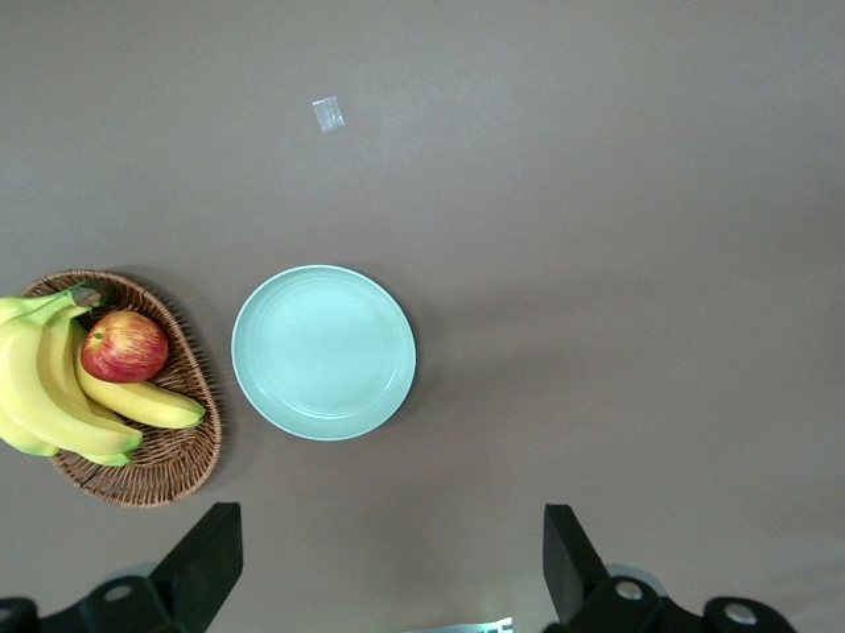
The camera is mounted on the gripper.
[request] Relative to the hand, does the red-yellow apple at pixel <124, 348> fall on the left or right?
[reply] left
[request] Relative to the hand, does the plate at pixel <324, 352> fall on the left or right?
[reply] left
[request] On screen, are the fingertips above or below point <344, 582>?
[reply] above
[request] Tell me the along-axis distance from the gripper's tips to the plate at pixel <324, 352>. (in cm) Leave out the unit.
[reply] 40.5
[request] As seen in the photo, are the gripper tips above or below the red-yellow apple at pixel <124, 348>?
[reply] below
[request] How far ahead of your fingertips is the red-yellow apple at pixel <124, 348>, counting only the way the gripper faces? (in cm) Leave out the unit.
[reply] 33.8
